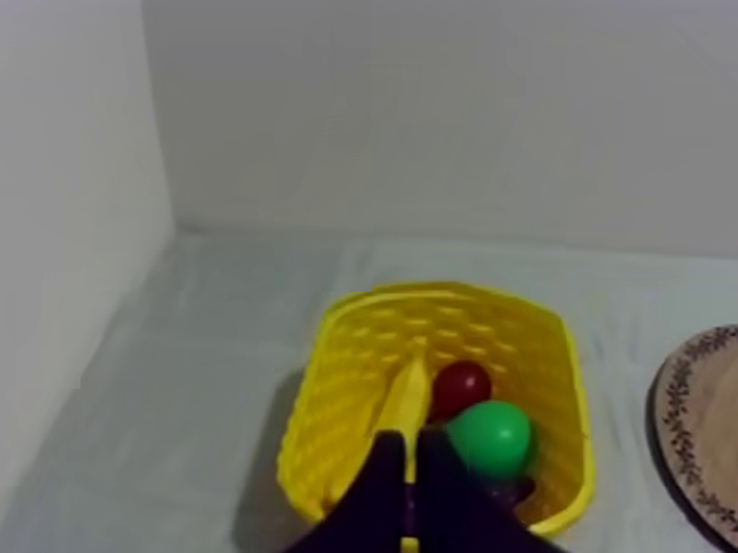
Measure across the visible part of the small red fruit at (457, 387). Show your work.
Physical size ≈ 5.0 cm
Edges: (431, 401), (486, 372)
Size in the image = sqrt((486 - 431)^2 + (401 - 372)^2) = 62 px
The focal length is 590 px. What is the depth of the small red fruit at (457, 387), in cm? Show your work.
Depth = focal length * physical size / size in the image = 590 * 5.0 / 62 = 47.6 cm
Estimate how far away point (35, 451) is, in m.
0.425
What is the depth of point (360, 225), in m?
0.714
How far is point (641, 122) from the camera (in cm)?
60.3
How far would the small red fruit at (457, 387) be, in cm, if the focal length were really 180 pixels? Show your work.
Depth = focal length * physical size / size in the image = 180 * 5.0 / 62 = 14.5 cm
